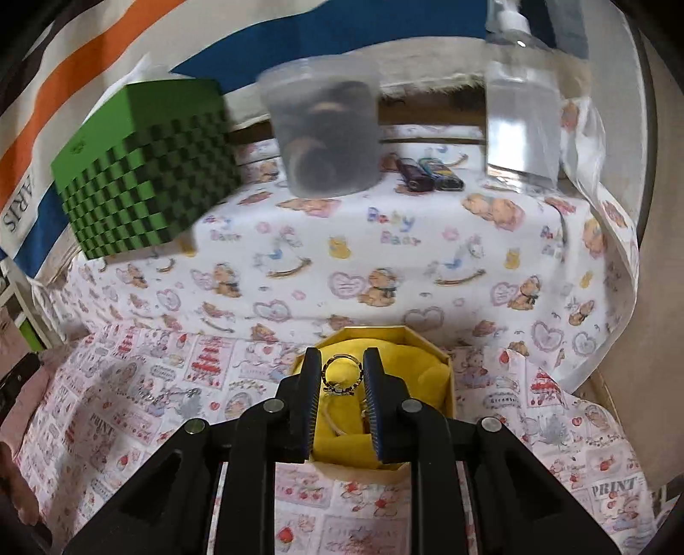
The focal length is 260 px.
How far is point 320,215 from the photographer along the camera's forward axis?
174 mm

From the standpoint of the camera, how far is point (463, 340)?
0.745 feet

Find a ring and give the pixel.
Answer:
(342, 372)

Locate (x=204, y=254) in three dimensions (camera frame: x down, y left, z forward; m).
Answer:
(-0.029, 0.118, 0.203)

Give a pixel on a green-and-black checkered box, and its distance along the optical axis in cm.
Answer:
(145, 179), 13.8 cm

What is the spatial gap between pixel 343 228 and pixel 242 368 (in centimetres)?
17.1

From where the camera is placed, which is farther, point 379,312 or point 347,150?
point 379,312

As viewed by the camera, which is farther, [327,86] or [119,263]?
[119,263]

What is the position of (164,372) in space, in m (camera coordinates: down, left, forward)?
(0.098, 0.204, 0.240)

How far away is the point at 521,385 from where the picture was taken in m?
0.192

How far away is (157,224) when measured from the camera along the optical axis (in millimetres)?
162

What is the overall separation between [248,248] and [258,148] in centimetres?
13.6

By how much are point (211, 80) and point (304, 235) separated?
208mm

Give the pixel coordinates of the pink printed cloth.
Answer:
(141, 410)

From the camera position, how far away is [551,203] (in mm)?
147

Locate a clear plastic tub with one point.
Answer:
[329,133]

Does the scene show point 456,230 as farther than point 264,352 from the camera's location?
No

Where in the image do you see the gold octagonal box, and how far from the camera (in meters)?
[443,376], 0.163 meters

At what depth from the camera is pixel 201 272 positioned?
8.48 inches

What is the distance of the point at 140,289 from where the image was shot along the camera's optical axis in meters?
0.247

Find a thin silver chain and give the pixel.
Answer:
[166,395]

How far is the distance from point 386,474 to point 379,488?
0.038 m

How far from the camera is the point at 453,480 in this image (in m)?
0.048
